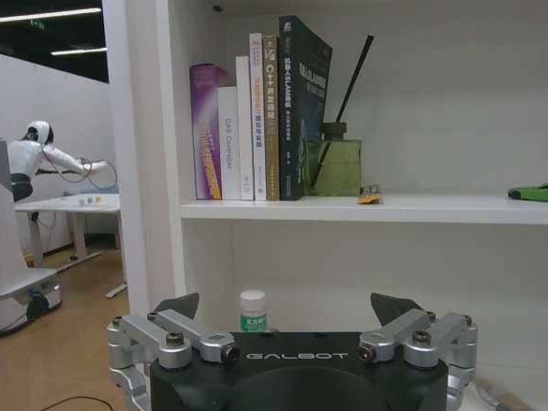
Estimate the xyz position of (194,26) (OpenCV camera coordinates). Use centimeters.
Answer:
(-12.4, -27.9, 57.5)

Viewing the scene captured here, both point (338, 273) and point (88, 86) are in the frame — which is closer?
point (338, 273)

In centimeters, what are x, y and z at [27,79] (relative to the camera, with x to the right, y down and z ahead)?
(-264.8, -136.0, 389.8)

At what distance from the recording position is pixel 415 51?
2.157 ft

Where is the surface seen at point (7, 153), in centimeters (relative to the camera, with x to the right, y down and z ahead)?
(-185.7, -36.7, 251.5)

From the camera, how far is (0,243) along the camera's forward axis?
7.507 ft

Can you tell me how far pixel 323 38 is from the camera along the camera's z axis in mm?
683

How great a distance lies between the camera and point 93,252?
13.649ft

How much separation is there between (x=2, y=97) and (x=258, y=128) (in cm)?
421.1

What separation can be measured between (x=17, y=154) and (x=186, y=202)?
2.643 metres

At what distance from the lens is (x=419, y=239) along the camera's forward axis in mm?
705

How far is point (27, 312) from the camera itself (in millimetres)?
2429

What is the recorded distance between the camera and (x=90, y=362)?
2.028m

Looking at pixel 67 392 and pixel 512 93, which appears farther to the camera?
pixel 67 392

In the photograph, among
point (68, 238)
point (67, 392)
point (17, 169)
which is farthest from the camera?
point (68, 238)

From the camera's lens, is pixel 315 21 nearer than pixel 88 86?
Yes

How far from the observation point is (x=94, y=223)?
438.6 cm

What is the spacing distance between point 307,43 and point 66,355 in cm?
230.1

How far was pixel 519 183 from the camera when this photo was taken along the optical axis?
656 millimetres

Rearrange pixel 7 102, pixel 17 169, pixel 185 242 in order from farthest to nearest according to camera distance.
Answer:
pixel 7 102
pixel 17 169
pixel 185 242

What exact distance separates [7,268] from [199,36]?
8.125 ft

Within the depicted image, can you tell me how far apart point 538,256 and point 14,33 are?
733.7 cm

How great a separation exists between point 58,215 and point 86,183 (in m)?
0.475
